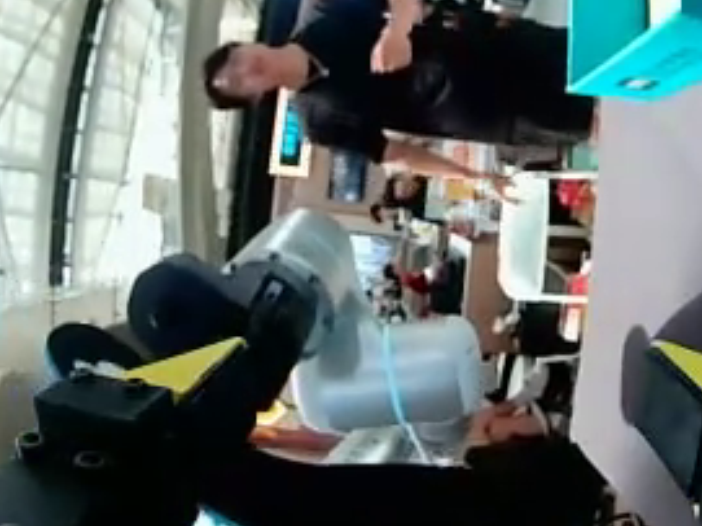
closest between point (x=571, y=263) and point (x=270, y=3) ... point (x=571, y=263)
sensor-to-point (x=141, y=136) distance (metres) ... 6.1
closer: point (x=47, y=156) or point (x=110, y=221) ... point (x=47, y=156)
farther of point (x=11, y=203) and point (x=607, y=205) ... point (x=11, y=203)
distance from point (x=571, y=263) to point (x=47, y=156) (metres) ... 5.2
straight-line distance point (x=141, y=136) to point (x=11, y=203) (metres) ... 1.9
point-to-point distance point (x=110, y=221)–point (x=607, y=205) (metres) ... 6.2
